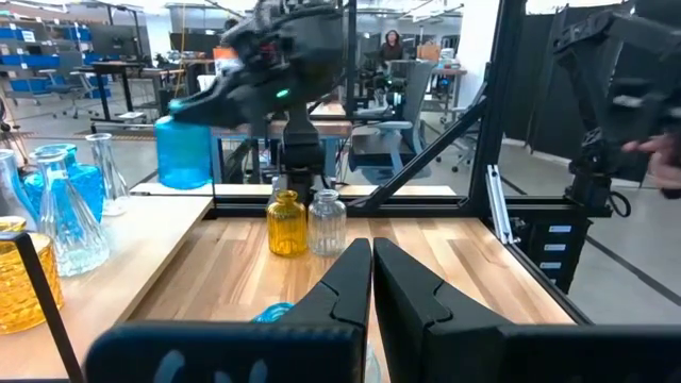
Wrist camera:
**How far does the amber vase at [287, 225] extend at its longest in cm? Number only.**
10.3

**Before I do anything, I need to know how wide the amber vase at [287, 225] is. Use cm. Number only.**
6.1

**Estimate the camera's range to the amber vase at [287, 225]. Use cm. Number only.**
54.1

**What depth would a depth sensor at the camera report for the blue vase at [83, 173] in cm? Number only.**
48.2

